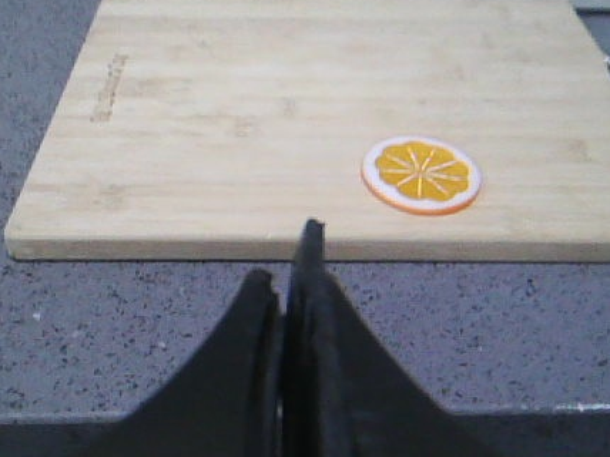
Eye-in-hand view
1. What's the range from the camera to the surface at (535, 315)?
The depth is 0.309 m.
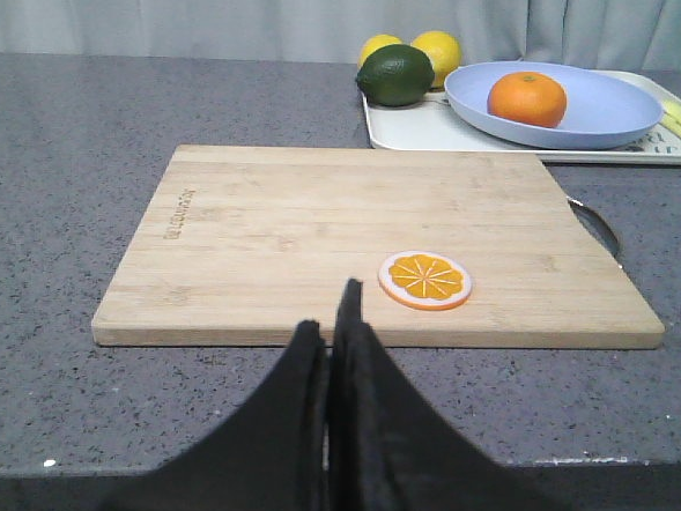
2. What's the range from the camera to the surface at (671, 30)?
The depth is 0.790 m.
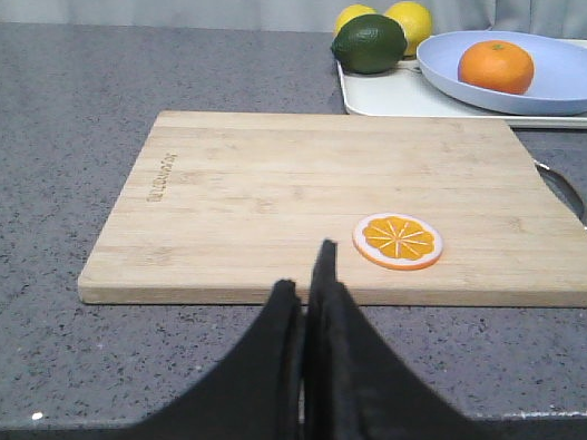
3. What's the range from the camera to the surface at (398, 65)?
The depth is 0.675 m.
